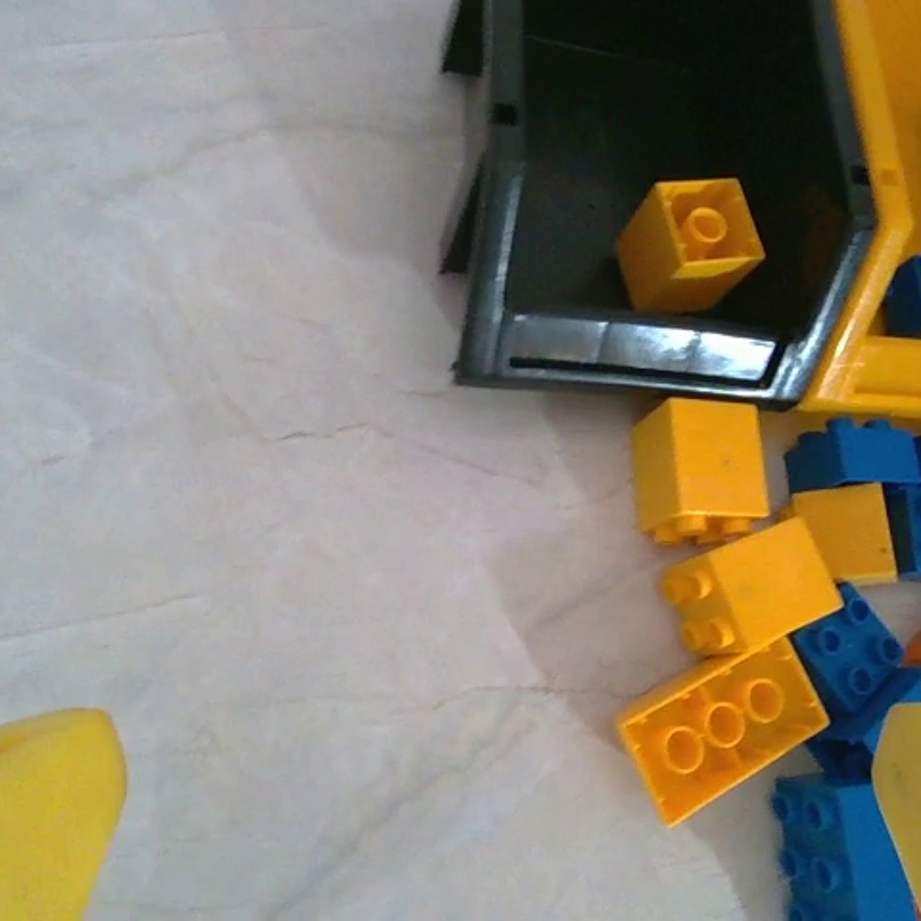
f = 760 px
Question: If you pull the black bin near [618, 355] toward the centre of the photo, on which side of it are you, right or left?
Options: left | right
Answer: left

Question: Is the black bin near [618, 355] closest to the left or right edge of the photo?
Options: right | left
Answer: right

